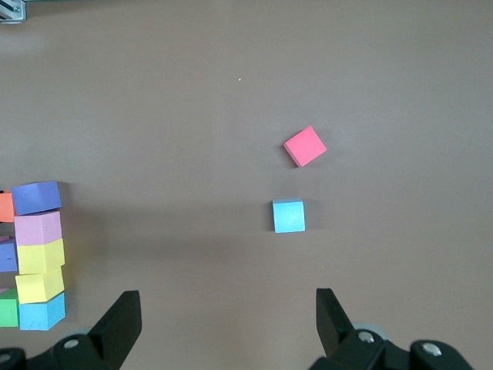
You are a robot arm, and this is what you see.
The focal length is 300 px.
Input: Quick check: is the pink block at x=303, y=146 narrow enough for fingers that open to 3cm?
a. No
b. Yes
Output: a
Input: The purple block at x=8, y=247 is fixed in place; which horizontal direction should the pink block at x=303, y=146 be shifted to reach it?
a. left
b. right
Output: a
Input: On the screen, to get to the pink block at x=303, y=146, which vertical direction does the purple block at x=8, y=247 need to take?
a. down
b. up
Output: b
